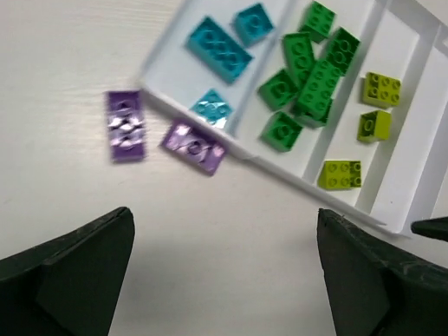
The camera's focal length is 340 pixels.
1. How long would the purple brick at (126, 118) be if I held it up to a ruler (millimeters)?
66 millimeters
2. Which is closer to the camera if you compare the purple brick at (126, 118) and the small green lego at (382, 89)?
the purple brick
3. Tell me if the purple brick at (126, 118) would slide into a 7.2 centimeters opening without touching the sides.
yes
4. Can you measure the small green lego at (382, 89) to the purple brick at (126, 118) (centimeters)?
30 centimeters
